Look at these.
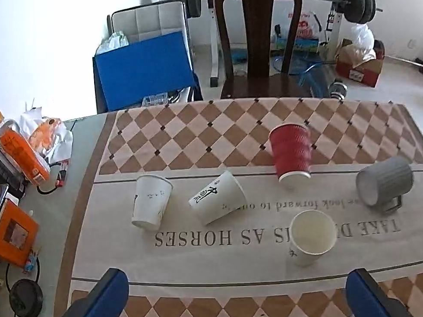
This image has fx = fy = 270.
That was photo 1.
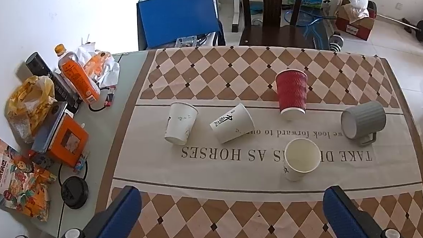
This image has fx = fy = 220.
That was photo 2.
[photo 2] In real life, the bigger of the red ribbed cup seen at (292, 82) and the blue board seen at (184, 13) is the blue board.
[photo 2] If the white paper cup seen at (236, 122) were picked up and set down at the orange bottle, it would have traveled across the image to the left.
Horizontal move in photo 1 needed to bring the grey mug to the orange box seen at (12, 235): left.
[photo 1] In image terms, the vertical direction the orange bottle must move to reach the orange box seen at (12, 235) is down.
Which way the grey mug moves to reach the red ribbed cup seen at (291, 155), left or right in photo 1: left.
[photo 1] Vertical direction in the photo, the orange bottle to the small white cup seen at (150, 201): down.
